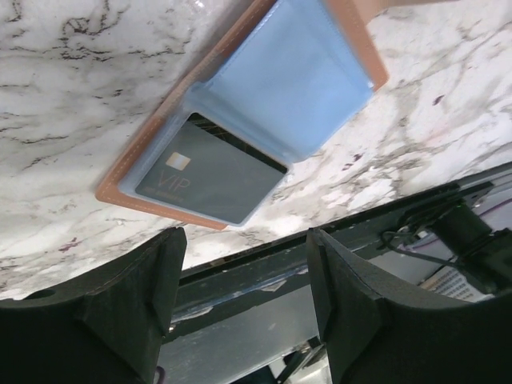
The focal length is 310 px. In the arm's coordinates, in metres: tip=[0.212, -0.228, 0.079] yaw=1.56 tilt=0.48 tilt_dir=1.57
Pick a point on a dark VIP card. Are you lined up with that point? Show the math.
Dark VIP card: at (209, 174)
Spot straight below the gripper: (207, 171)
Error right in the picture ~ 0.001 m
Error up in the picture ~ -0.003 m
Picture right, in the arm's axes = (cos(yaw), sin(yaw)) = (cos(1.56), sin(1.56)) = (0.011, 1.000)
Picture up, in the arm's axes = (-sin(yaw), cos(yaw)) = (-1.000, 0.011)
Move = error right * picture right + error up * picture up = 0.001 * (0.011, 1.000) + (-0.003) * (-1.000, 0.011) = (0.003, 0.001) m
Goal = tip + move = (0.212, -0.228) + (0.003, 0.001) = (0.215, -0.227) m
Distance to move = sqrt(0.003**2 + 0.001**2) = 0.003 m
Lined up (within 0.02 m)? 0.003 < 0.02, so yes
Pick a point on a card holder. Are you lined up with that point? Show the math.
Card holder: at (292, 84)
Spot straight below the gripper: (207, 171)
Error right in the picture ~ 0.052 m
Error up in the picture ~ 0.041 m
Picture right, in the arm's axes = (cos(yaw), sin(yaw)) = (cos(1.56), sin(1.56)) = (0.011, 1.000)
Picture up, in the arm's axes = (-sin(yaw), cos(yaw)) = (-1.000, 0.011)
Move = error right * picture right + error up * picture up = 0.052 * (0.011, 1.000) + 0.041 * (-1.000, 0.011) = (-0.040, 0.052) m
Goal = tip + move = (0.212, -0.228) + (-0.040, 0.052) = (0.172, -0.176) m
Distance to move = sqrt((-0.040)**2 + 0.052**2) = 0.066 m
Lined up (within 0.02 m)? 0.066 >= 0.02, so no
